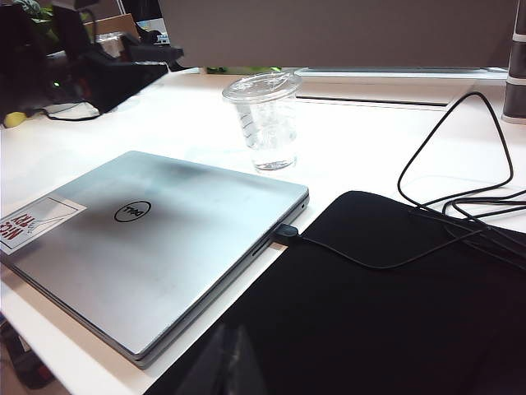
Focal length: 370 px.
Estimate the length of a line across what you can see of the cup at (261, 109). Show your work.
Real size: about 11.8 cm
Edges: (261, 73), (261, 169)
Size in the image = 169 - 73 = 96 px
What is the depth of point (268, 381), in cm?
23.0
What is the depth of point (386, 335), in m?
0.24
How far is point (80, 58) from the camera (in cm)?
38.5
